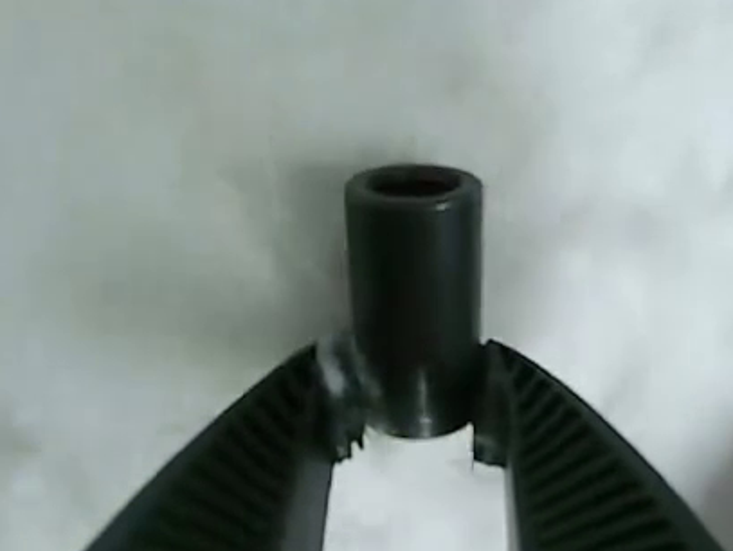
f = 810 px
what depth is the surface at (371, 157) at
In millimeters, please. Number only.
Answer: 141
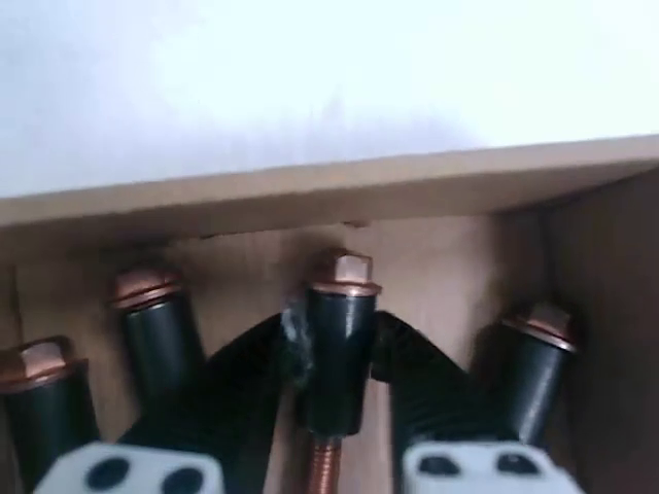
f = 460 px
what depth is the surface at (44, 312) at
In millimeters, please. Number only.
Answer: 133
